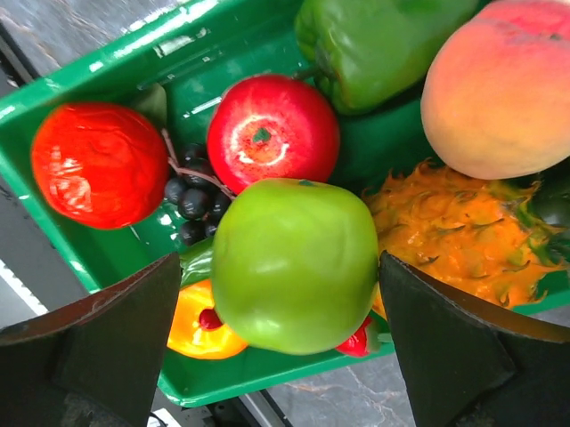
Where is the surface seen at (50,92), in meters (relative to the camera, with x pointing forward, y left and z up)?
(0.185, 0.125, 0.066)

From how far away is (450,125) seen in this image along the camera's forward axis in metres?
0.150

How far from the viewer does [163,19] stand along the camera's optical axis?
0.168m

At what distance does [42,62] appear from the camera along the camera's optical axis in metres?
0.239

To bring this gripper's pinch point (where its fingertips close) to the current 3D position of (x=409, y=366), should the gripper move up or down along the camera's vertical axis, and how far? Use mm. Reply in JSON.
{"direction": "down", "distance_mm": 30}

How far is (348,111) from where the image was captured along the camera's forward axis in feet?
0.632

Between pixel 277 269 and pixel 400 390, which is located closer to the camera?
pixel 277 269

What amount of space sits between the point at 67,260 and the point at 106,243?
29 mm

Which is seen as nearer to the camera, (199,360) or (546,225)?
(546,225)

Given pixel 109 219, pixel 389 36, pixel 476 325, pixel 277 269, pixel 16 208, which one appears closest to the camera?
pixel 476 325

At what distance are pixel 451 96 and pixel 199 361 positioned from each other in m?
0.266

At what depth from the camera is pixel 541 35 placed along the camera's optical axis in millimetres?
136

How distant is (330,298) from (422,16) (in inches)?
5.31

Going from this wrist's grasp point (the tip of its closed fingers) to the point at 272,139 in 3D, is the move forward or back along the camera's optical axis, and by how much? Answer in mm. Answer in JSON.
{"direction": "forward", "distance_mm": 28}

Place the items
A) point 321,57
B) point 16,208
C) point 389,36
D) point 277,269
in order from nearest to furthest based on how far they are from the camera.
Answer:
point 277,269 < point 389,36 < point 321,57 < point 16,208

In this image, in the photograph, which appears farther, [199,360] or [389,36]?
[199,360]

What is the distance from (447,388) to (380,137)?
182 mm

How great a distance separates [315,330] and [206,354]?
0.149 metres

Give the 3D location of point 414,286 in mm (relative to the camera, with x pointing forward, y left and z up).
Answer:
(109, -41, -23)

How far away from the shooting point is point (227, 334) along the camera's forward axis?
0.804ft

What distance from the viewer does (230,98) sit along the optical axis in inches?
7.22

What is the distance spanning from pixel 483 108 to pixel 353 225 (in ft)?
0.226

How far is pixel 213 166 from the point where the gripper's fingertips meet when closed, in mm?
81

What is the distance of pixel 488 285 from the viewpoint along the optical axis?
0.168 meters

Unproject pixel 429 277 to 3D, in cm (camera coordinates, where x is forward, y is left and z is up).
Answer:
(11.5, -4.8, -2.1)

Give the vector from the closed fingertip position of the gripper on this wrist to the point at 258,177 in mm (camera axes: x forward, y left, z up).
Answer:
(34, 11, 40)

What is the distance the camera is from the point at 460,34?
0.480ft
